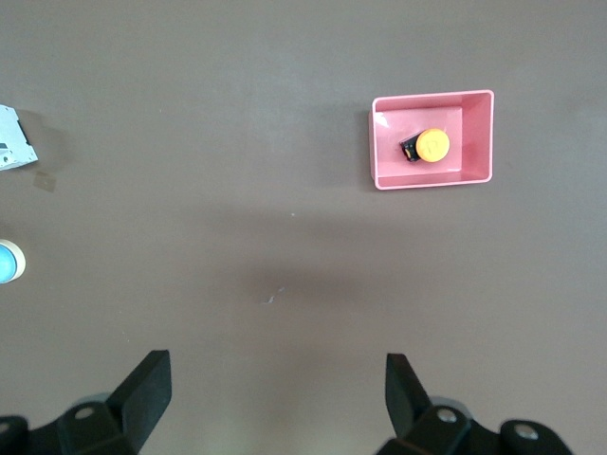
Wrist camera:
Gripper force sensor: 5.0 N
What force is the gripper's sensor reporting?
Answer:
5.0 N
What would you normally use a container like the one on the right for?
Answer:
It is normally used for holding or sorting small items.
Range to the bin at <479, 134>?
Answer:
464 millimeters
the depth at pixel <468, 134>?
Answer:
490 millimeters
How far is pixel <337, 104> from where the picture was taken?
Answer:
496 millimeters
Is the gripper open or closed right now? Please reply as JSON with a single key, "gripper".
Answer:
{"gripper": "open"}
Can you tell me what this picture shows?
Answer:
A robot's two black gripper fingers reach in over a plain grey surface, with a pink tray holding a round yellow item and a small black item, and two partly visible objects at the left edge.
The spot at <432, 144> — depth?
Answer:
429 millimeters
